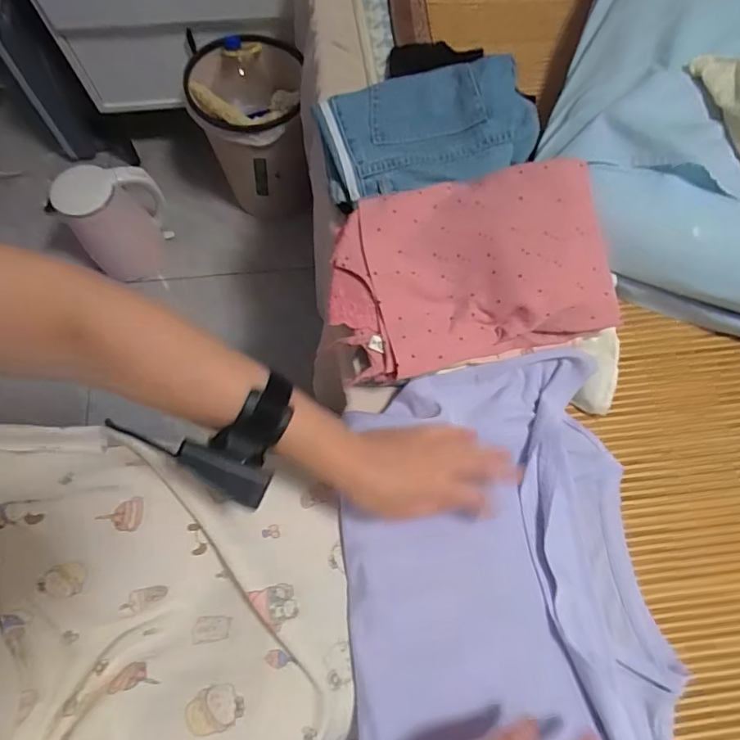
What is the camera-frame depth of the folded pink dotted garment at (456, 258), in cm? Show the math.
Opposite edges: (327, 313), (605, 249)
Actual size across the line of sight: about 28.6 cm
Size in the image = sqrt((605 - 327)^2 + (313 - 249)^2) = 285 px
Focal length: about 500 px
Depth = focal length * actual size / size in the image = 500 * 28.6 / 285 = 50.2 cm
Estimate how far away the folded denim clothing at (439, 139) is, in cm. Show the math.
Opposite edges: (324, 157), (536, 108)
Actual size across the line of sight: about 24.8 cm
Size in the image = sqrt((536 - 324)^2 + (157 - 108)^2) = 218 px
Depth = focal length * actual size / size in the image = 500 * 24.8 / 218 = 56.9 cm
